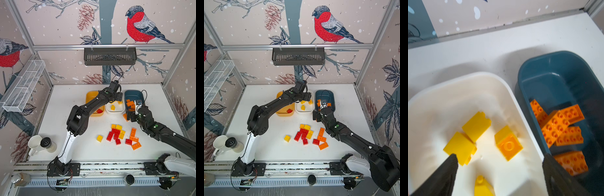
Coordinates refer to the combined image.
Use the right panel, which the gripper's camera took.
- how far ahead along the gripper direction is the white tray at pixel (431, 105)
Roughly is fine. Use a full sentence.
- The remaining forward travel before the fingers are even with the white tray at pixel (431, 105) is 9 centimeters.
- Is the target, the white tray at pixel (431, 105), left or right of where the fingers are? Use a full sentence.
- Relative to my fingers, the white tray at pixel (431, 105) is on my left.
